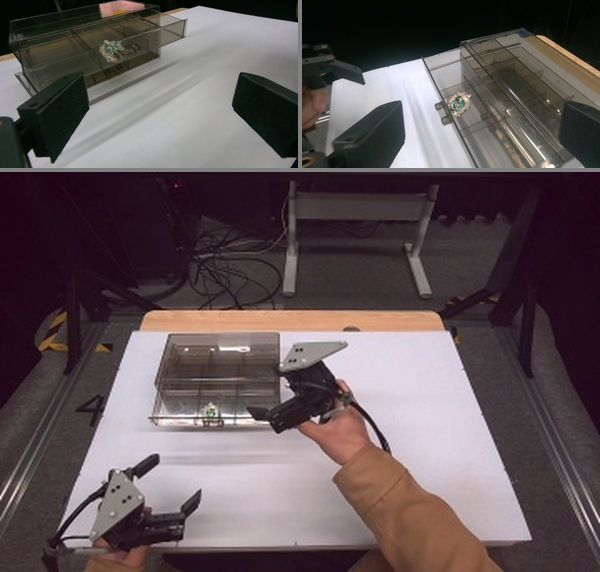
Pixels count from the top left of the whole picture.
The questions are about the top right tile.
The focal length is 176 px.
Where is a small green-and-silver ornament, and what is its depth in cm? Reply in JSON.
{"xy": [458, 103], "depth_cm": 23.8}
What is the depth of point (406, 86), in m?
0.386
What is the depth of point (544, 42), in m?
0.306
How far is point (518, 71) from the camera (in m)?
0.295
